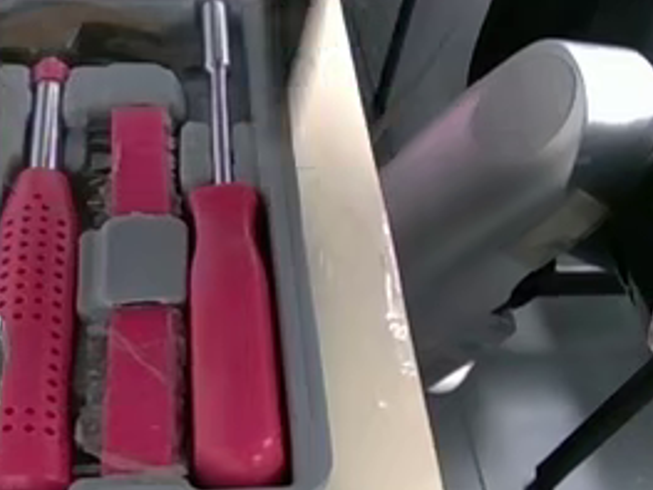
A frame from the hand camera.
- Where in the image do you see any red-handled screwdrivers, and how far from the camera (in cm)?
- (237, 342), 22.6 cm
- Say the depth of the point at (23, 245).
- Approx. 24.4 cm.
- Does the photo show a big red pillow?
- No.
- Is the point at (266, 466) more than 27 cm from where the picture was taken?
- No.
